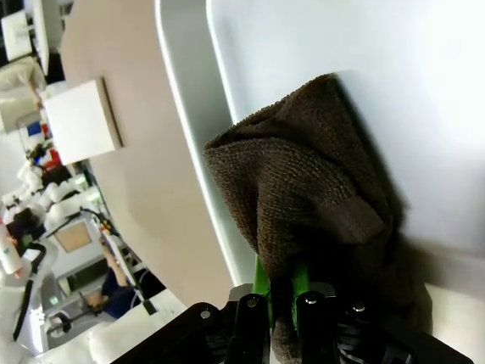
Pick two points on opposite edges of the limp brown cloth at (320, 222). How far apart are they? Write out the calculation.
Physical size ≈ 5.9 cm
Edges: (259, 255), (390, 186)
Size in pixels = √((390 − 259)² + (255 − 186)²) = 148 px
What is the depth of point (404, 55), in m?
0.09
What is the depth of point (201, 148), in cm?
17.9
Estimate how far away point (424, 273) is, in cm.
11.8
